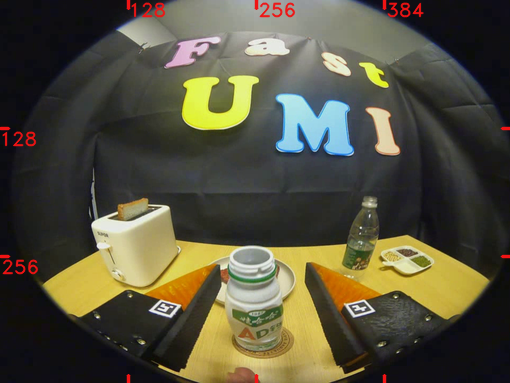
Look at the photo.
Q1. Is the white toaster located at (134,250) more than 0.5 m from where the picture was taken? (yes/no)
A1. no

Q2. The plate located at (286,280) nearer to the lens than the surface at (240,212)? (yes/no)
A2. yes

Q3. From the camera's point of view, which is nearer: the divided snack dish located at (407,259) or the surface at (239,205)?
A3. Between the divided snack dish located at (407,259) and the surface at (239,205), the one that comes first in depth is the divided snack dish located at (407,259).

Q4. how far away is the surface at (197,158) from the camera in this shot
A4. The surface at (197,158) lies at roughly 0.597 m from the camera.

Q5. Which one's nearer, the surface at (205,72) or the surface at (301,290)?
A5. Depth-wise, of the surface at (205,72) and the surface at (301,290), the nearer is the surface at (301,290).

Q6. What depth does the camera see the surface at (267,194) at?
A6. From the lens, the surface at (267,194) is about 0.610 m away.

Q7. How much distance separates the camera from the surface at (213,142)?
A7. Relative to the camera, the surface at (213,142) sits at a depth of 0.596 m.

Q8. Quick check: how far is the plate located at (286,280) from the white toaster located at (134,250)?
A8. Measured point to point, the plate located at (286,280) and the white toaster located at (134,250) are 0.324 m apart.

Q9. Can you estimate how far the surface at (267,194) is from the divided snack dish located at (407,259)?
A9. The estimated distance from the surface at (267,194) to the divided snack dish located at (407,259) is 0.519 m.

